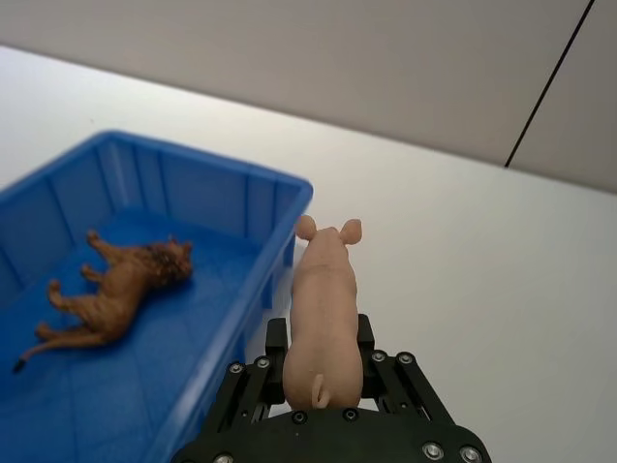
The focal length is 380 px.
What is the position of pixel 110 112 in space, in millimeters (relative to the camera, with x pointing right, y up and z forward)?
(-247, 149, 473)

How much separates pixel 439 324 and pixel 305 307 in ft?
0.580

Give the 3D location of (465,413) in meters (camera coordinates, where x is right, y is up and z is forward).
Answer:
(0.100, -0.115, 0.241)

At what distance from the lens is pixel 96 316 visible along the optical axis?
229mm

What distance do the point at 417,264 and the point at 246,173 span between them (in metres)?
0.168

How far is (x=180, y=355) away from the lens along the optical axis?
240 millimetres

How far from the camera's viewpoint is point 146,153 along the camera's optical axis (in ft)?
0.980

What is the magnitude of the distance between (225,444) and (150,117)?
0.459 meters

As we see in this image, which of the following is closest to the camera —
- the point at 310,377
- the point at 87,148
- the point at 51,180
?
the point at 310,377

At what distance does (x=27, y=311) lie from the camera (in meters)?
0.249

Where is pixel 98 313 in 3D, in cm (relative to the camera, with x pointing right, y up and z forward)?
(-12.8, -5.0, 23.0)

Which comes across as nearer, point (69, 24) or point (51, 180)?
point (51, 180)

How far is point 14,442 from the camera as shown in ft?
0.639

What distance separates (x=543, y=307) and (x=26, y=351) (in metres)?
0.378

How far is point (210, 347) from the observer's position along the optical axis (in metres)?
0.173

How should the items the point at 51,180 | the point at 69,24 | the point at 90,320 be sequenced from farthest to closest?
the point at 69,24
the point at 51,180
the point at 90,320

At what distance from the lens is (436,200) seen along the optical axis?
414 millimetres

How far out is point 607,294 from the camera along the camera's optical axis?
0.336 meters

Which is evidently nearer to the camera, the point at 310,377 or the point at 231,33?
the point at 310,377

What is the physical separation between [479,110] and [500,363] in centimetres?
31.6

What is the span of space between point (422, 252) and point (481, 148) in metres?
0.222

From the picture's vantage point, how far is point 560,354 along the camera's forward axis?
0.927 feet

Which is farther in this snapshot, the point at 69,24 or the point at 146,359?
the point at 69,24
